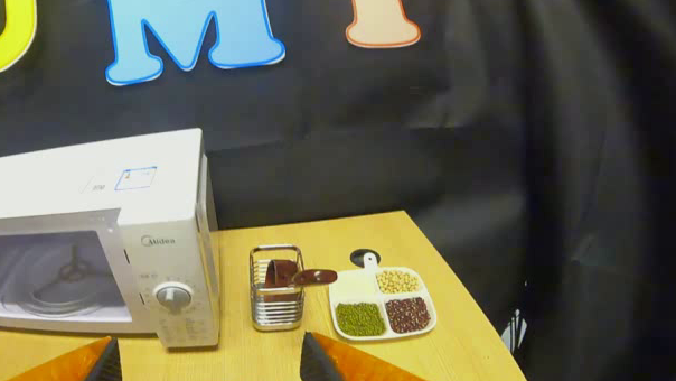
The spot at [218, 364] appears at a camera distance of 0.418 meters.
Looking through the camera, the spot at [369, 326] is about 0.491 meters away.
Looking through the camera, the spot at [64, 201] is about 0.336 meters away.
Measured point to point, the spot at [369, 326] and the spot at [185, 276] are 0.281 meters apart.
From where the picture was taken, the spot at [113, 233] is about 0.342 meters away.
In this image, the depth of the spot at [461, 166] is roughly 0.853 meters.
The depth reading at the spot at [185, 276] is 0.359 meters.
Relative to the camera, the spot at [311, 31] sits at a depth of 0.645 meters.
